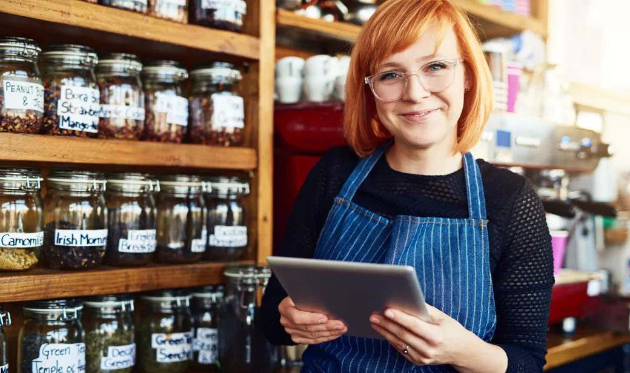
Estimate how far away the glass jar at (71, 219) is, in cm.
128.4
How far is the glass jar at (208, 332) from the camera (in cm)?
150.9
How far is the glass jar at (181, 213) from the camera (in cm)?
146.2
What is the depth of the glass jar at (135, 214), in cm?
136.4
